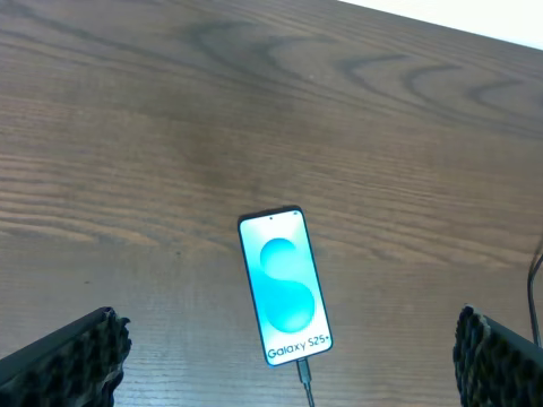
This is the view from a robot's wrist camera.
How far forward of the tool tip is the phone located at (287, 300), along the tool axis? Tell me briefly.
About 9.3 inches.
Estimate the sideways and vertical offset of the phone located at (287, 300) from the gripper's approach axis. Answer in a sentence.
It's 0.3 inches to the left and 7.6 inches down in the gripper's frame.
